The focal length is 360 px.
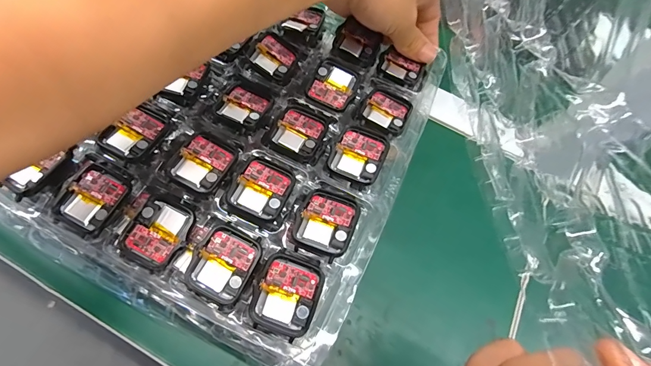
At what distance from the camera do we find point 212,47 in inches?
7.95

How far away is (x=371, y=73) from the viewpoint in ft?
0.997

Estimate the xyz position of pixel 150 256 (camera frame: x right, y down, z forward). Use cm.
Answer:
(-11.0, 4.6, 21.7)

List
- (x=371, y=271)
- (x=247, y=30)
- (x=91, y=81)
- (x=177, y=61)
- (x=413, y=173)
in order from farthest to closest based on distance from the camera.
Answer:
1. (x=413, y=173)
2. (x=371, y=271)
3. (x=247, y=30)
4. (x=177, y=61)
5. (x=91, y=81)

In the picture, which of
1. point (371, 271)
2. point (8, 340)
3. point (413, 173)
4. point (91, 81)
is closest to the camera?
point (91, 81)

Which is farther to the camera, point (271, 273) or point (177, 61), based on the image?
point (271, 273)

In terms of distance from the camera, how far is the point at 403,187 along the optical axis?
12.90 inches

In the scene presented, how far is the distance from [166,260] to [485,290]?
0.728 ft

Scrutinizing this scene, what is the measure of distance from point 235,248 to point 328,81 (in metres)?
0.155

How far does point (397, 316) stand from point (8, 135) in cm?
25.8

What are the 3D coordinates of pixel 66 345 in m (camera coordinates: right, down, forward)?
(-0.608, 0.383, 0.798)

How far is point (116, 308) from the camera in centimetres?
24.6

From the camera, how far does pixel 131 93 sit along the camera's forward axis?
0.177m

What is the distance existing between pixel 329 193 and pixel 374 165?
0.039m

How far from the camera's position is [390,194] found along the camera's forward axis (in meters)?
0.253

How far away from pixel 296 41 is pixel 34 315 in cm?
94.2

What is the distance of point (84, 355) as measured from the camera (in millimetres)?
795

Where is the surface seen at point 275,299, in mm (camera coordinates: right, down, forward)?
(-30, 70, 212)

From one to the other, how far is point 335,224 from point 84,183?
0.170 meters

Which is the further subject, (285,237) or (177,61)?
(285,237)

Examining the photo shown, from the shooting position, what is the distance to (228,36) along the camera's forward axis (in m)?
0.204

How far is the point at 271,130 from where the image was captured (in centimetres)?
26.4

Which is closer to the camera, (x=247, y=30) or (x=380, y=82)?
(x=247, y=30)
